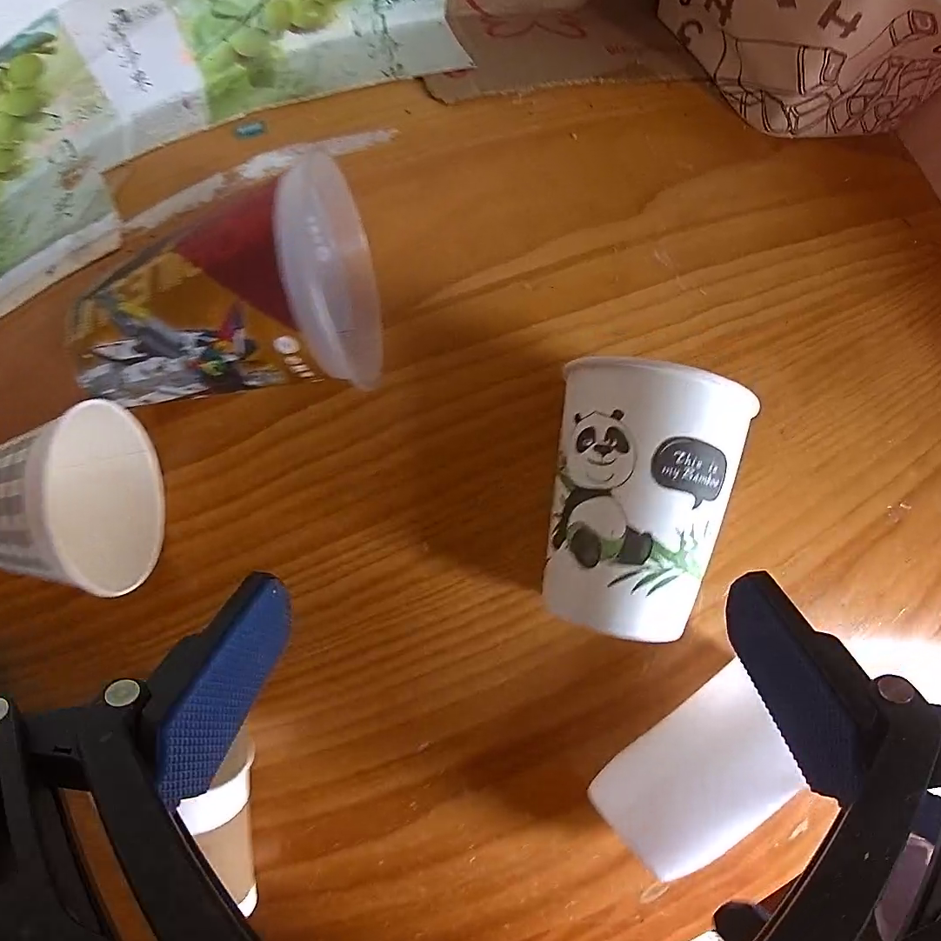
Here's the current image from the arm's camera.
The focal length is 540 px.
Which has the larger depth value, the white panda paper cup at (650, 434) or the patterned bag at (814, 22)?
patterned bag
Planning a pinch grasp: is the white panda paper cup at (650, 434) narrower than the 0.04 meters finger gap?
nope
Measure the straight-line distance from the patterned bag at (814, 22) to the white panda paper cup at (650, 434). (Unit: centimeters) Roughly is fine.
25
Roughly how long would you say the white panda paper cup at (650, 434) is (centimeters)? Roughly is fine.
8
